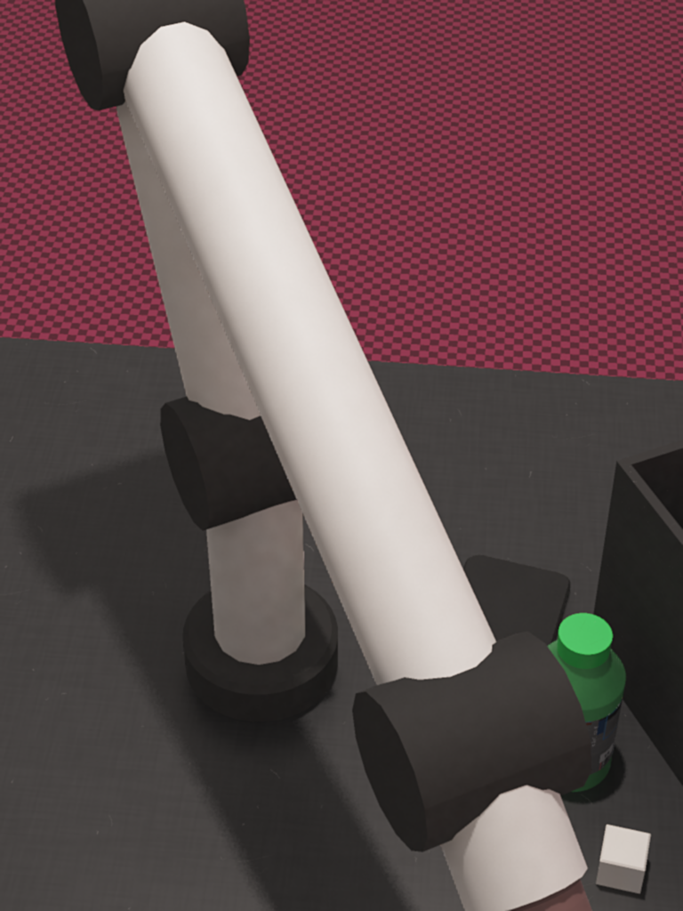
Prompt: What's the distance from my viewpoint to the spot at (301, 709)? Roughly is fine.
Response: 109 centimetres.

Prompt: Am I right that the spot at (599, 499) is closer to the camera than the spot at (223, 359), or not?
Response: No.

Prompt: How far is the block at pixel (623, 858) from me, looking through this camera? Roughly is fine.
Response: 99 centimetres.

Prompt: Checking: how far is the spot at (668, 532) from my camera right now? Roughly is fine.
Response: 97 centimetres.

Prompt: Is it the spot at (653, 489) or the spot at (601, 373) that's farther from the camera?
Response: The spot at (601, 373).

